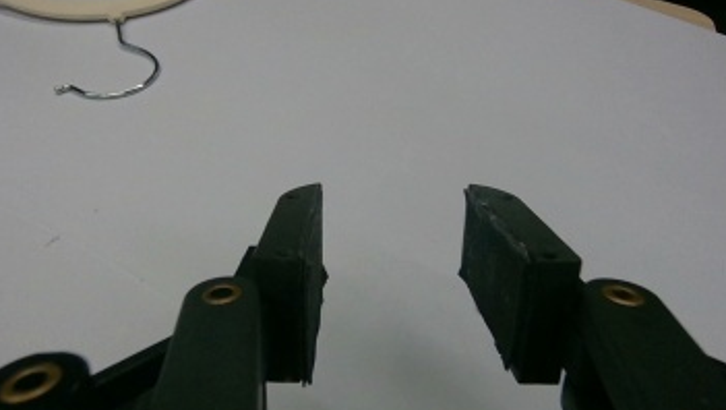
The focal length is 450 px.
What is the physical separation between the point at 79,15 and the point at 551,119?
11.52 inches

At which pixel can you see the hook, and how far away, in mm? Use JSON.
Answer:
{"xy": [158, 69], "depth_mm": 250}

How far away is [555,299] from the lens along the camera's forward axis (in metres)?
0.074

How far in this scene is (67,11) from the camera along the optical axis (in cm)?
27.5

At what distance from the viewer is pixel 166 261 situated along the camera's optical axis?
170 mm

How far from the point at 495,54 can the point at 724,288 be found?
18.2 centimetres

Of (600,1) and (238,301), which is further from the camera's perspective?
(600,1)

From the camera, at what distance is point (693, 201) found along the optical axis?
21.9cm

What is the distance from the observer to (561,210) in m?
0.208

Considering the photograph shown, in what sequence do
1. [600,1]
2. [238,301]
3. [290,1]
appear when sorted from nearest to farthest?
[238,301], [290,1], [600,1]

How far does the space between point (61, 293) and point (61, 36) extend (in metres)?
0.185

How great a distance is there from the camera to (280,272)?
0.073 meters

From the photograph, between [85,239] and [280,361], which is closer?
[280,361]

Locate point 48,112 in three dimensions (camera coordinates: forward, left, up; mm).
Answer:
(218, 157, 46)

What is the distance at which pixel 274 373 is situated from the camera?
0.078 meters

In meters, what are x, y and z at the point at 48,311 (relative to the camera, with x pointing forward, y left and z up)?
(0.153, 0.109, -0.037)

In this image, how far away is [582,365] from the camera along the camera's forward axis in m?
0.071

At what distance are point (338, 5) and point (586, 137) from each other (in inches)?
7.52
